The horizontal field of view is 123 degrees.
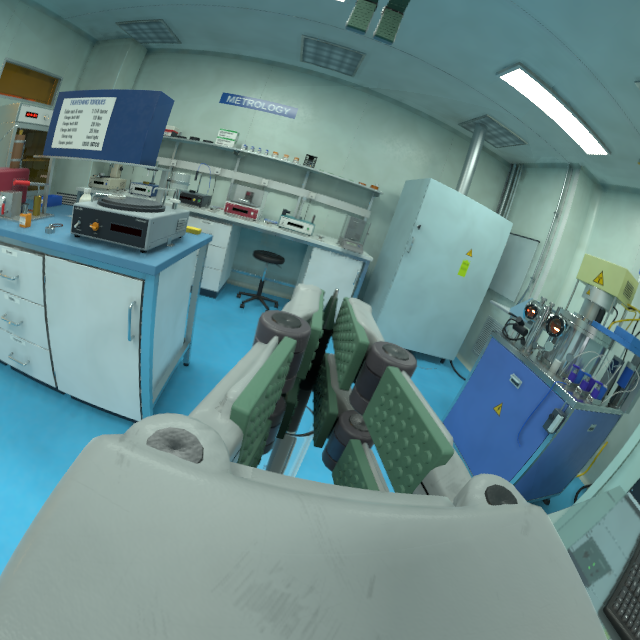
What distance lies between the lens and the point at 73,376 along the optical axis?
3.316 feet

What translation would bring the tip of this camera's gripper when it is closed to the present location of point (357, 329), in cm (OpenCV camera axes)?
(1.4, -1.3, -2.7)

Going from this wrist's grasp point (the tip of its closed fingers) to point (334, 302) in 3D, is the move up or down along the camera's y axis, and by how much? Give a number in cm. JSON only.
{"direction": "up", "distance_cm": 2.4}

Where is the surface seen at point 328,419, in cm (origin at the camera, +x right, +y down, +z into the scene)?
(0.3, 3.6, 10.5)

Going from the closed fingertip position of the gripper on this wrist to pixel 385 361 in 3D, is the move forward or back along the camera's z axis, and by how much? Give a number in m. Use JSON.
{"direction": "back", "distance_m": 0.043}

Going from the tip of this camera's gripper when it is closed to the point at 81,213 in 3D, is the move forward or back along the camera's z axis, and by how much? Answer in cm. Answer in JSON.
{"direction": "forward", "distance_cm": 68.6}

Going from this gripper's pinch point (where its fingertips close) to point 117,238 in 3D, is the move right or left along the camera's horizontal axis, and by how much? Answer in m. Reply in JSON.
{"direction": "left", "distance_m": 0.727}

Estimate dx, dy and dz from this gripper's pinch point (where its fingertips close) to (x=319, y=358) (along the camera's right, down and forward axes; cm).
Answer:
(0.1, 0.2, 1.0)

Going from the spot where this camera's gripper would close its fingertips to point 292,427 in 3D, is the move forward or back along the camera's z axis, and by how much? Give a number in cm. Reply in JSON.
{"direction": "forward", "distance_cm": 2.5}

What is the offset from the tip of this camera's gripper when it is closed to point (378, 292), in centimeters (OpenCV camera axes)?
(59.5, -29.5, 285.6)

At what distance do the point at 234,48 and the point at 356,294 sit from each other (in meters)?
3.06

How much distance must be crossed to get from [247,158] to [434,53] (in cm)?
219.8

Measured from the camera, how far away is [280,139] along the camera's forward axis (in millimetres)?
2858

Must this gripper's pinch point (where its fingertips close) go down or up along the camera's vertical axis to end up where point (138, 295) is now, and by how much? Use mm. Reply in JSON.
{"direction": "up", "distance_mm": 102}

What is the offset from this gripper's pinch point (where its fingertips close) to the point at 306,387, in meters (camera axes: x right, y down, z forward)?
(-0.006, 0.017, 0.015)

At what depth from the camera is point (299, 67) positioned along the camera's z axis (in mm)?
2484

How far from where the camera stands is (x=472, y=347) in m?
3.35

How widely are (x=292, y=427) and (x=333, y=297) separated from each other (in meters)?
0.07

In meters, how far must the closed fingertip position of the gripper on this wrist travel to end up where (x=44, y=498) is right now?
1.36

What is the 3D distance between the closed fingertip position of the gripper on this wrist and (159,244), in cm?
111.9
